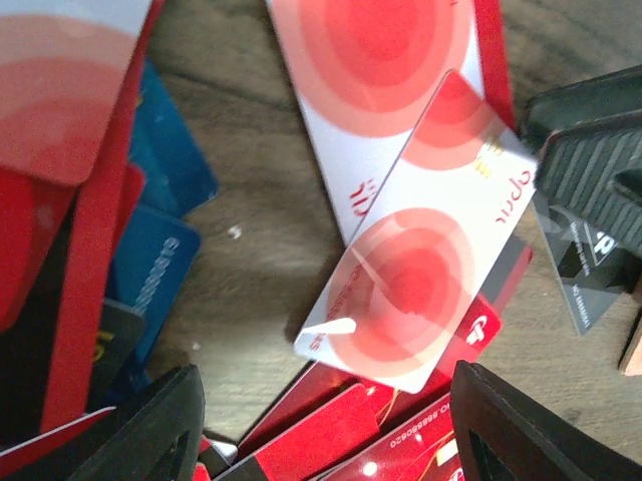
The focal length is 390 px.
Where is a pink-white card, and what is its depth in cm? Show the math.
Position in the image: (446, 209)
Opposite edges: (354, 371), (498, 118)
Size in the image = √((498 − 354)² + (371 − 118)²) = 291 px
Physical size ≈ 8.6 cm
Distance = focal length × physical size / size in the image = 390 × 8.6 / 291 = 11.5 cm
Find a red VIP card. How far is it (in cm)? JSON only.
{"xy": [98, 195], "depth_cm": 6.9}
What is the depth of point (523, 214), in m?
0.134
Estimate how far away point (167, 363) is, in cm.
9.3
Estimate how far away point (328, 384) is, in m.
0.113
